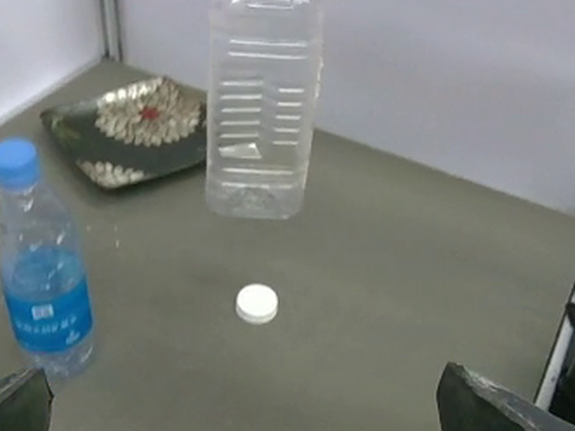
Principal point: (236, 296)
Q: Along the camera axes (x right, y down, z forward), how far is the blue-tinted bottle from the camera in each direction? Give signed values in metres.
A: (-0.143, -0.013, 0.506)
